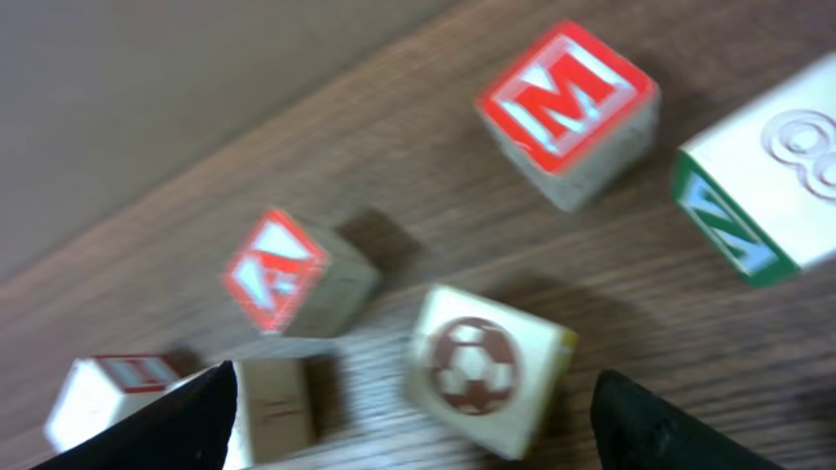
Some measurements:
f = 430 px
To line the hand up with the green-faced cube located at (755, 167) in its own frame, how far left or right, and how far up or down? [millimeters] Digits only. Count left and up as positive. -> (-64, 50)
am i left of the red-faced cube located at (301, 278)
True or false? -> False
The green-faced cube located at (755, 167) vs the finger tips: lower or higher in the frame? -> Higher
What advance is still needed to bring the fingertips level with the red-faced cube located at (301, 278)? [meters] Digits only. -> 0.03
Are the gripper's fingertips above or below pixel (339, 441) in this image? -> Above
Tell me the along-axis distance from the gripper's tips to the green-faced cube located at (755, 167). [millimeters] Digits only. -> 5
